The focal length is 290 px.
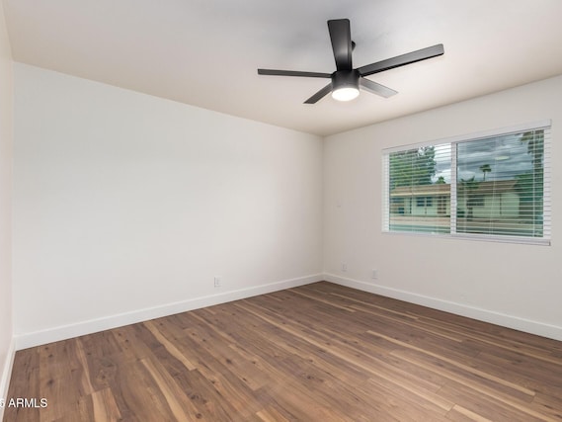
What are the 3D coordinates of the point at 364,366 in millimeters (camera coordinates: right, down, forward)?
(689, 1264, 2376)

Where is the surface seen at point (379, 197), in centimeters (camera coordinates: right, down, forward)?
(149, -21, 435)

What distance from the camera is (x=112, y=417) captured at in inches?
72.9

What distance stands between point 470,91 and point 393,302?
2.74m

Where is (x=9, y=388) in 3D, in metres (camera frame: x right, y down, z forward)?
(-1.91, 1.25, 2.16)

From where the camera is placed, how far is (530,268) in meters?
2.95

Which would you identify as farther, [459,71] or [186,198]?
[186,198]

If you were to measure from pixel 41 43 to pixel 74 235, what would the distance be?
168 centimetres

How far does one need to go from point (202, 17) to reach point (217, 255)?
276 cm

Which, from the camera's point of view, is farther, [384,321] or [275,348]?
[384,321]

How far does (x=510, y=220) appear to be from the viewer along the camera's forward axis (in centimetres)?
315

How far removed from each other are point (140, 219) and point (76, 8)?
202 centimetres

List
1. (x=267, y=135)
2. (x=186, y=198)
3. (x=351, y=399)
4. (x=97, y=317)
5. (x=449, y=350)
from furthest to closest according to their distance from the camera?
(x=267, y=135) > (x=186, y=198) > (x=97, y=317) > (x=449, y=350) > (x=351, y=399)

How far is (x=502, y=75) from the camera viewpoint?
9.05ft

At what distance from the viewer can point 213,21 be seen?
6.82ft

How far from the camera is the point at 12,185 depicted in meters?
2.70

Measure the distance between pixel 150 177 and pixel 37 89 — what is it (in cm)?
123

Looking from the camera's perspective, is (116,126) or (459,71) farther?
(116,126)

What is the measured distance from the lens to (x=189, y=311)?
12.1 feet

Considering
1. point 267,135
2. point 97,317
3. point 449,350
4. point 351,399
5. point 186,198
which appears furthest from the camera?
point 267,135

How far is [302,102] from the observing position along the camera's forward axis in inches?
140

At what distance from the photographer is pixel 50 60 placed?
2.70m

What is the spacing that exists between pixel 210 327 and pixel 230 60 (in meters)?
2.64
